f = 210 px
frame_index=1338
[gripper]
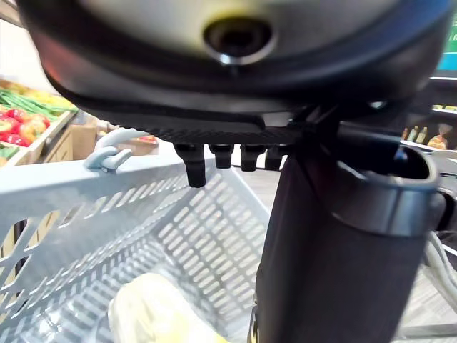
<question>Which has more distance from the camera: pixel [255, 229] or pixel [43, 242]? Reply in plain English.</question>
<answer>That would be pixel [255, 229].</answer>
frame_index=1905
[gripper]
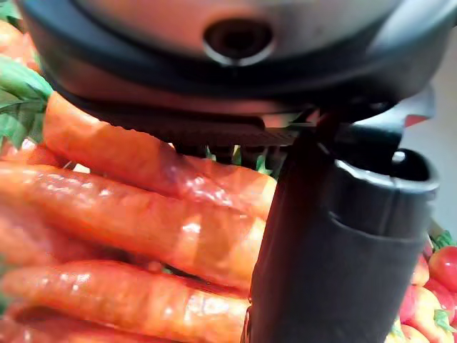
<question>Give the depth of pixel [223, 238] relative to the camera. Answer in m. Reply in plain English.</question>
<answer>The depth is 0.097 metres.</answer>
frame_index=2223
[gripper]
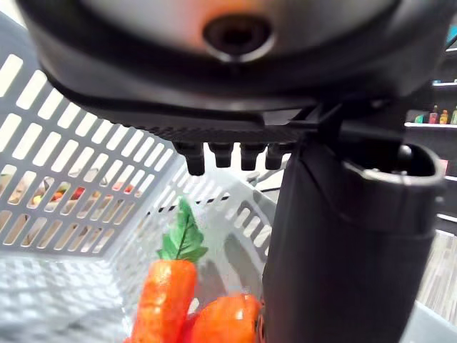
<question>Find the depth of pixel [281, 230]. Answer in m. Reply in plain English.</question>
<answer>Depth: 0.067 metres.</answer>
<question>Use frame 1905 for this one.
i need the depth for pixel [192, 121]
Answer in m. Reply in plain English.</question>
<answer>It's roughly 0.064 metres from the lens.</answer>
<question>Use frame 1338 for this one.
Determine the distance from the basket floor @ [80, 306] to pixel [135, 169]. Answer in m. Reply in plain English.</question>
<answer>Around 0.192 metres, point to point.</answer>
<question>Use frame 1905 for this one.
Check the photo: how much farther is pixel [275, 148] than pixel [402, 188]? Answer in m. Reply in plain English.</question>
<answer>Just about 0.057 metres.</answer>
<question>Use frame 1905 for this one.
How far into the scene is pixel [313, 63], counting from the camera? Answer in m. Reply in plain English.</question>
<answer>0.046 metres, roughly.</answer>
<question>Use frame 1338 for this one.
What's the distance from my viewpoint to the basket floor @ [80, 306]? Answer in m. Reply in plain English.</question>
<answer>Somewhere near 0.240 metres.</answer>
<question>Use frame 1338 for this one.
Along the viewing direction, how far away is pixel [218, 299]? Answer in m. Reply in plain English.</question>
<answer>0.338 metres from the camera.</answer>
